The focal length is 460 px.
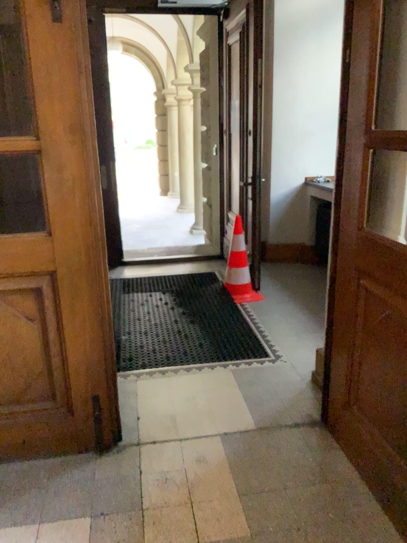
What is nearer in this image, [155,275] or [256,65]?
[256,65]

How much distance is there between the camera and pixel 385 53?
5.88 feet

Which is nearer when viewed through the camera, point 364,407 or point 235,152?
point 364,407

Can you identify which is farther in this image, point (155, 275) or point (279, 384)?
point (155, 275)

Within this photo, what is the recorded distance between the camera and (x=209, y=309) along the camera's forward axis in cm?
386

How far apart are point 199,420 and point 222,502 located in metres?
0.56

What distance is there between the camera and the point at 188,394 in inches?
104

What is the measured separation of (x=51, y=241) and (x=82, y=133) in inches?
17.7

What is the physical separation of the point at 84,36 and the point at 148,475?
1.81 m

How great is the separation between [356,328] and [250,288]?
7.01ft

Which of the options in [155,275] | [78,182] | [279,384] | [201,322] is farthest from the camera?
[155,275]

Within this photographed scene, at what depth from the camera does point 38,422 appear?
208 centimetres

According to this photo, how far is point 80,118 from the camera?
173 centimetres

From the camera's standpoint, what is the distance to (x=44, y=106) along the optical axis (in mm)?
1692

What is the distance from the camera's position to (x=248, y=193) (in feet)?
13.7

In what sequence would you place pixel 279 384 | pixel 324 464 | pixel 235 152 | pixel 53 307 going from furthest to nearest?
pixel 235 152, pixel 279 384, pixel 324 464, pixel 53 307

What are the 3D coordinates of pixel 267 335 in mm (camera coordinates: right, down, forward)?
(473, 510, 3346)

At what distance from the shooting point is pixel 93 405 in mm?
2098

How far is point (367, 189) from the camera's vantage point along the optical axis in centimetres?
198

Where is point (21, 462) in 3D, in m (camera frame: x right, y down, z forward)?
(-0.84, 0.91, 2.10)

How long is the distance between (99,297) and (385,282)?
1.16 metres

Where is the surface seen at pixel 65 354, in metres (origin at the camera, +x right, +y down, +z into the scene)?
(-0.60, 0.39, 2.00)

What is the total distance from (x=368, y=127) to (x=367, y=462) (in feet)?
4.52
